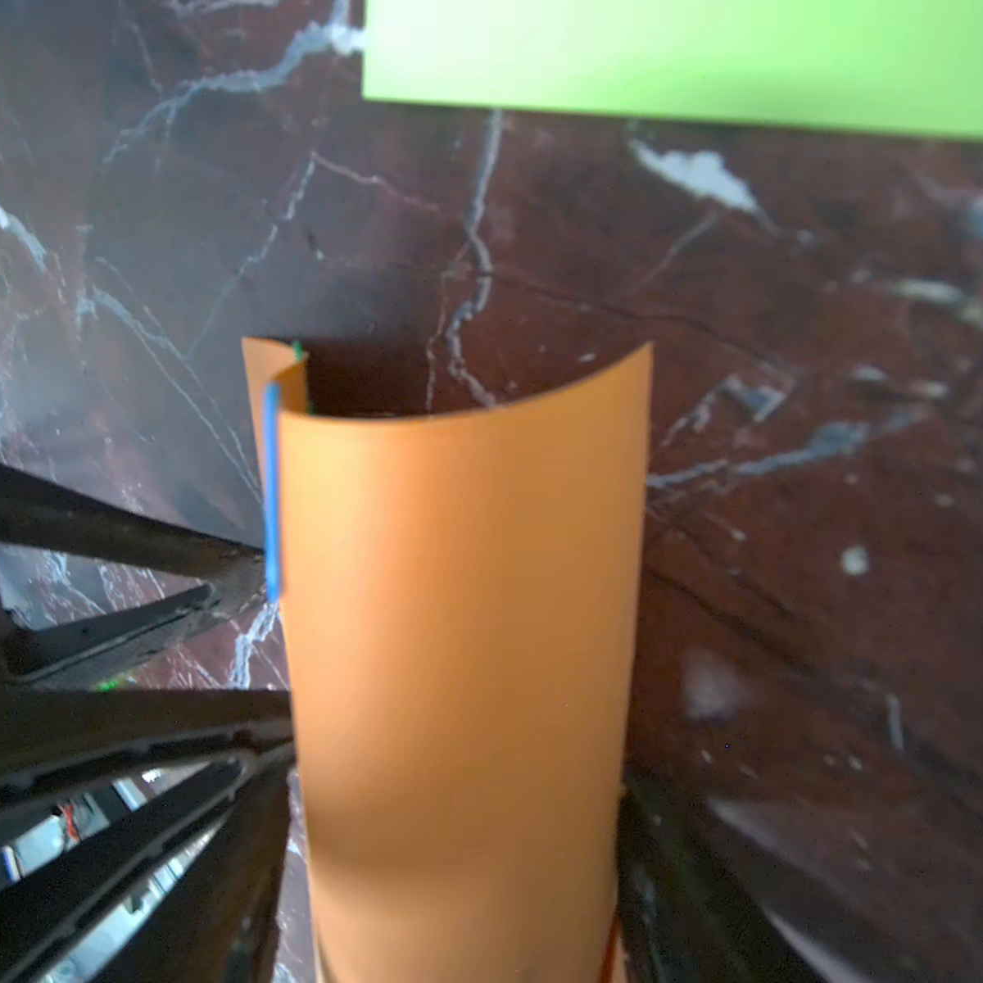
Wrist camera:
Query: What planar nudge makes the fingers point straight at the lime green document at pixel x=645, y=52? (Unit: cm)
Result: right 2.2, then up 10.1
Query: what is distance of the lime green document at pixel x=645, y=52 to the camera
(Unit: cm)
Result: 6.5
